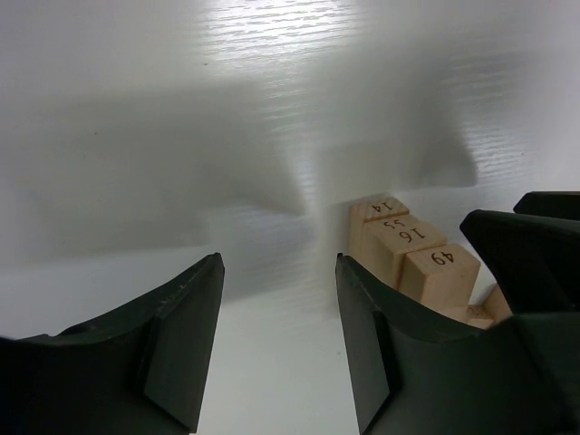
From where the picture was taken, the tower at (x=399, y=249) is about 5.4 in away.
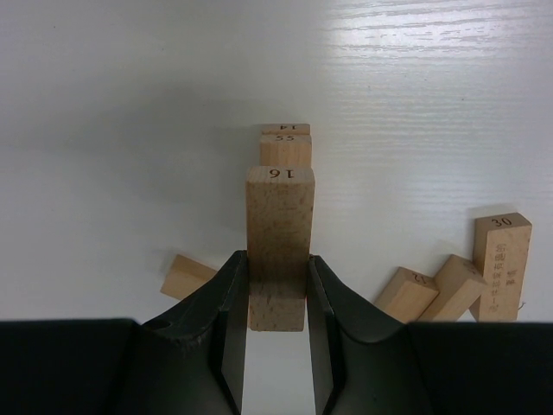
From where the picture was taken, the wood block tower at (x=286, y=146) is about 6.1 in away.
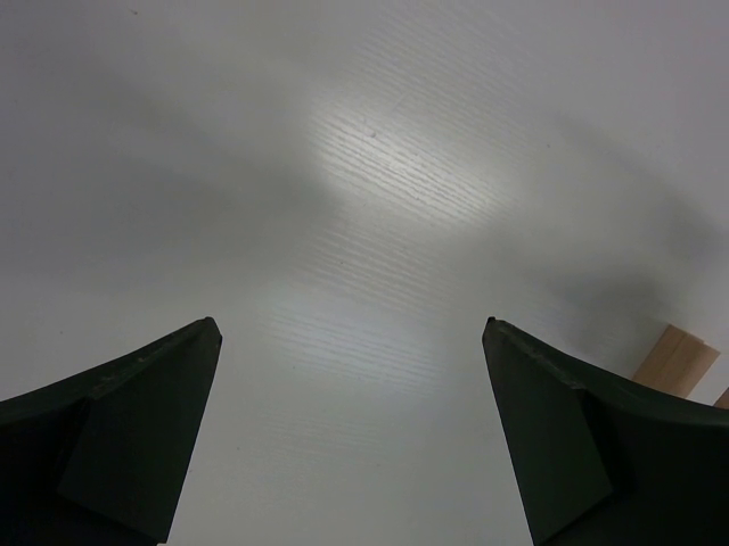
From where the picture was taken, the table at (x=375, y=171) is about 9.4 in away.
